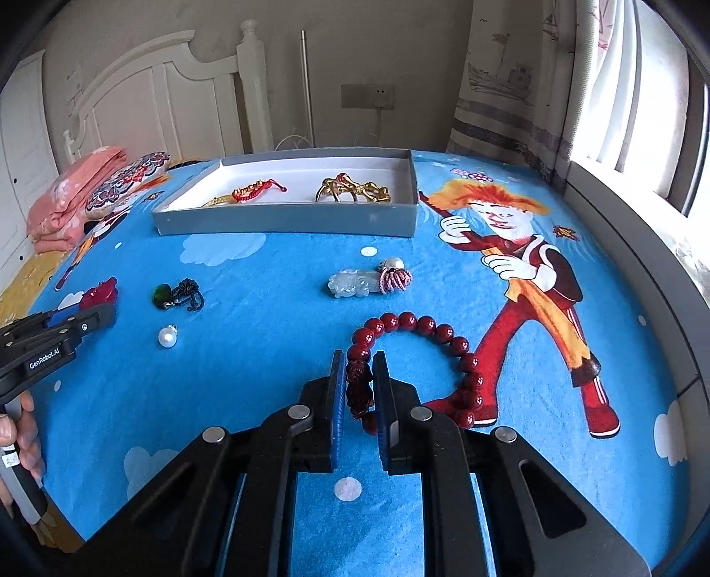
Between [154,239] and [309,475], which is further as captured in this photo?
[154,239]

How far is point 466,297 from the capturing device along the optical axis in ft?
0.594

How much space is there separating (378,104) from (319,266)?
81.2 centimetres

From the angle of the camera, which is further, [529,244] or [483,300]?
[529,244]

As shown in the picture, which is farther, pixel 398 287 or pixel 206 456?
pixel 398 287

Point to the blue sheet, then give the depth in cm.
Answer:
[266,377], 14.4 cm

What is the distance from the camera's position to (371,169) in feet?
1.126

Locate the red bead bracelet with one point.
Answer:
(425, 355)

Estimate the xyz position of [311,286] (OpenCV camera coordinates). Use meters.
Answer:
(-0.032, -0.005, 0.192)

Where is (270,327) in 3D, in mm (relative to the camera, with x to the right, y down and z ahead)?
(-55, 21, 168)

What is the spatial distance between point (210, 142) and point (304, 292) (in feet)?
3.371

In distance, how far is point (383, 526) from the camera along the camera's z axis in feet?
0.289

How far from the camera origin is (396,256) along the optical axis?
0.700 feet

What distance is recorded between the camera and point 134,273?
216 millimetres

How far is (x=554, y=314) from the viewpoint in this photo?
16.6 cm

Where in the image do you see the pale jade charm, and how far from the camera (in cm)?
[355, 284], 17.9 cm

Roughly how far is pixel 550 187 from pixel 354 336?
41.6 centimetres

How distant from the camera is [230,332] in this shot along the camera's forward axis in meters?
0.166

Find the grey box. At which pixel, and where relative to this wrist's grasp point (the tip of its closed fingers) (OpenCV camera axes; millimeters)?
(284, 219), offset (-66, -102, 102)

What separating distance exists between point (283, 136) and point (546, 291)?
3.207ft

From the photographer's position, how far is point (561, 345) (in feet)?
0.483
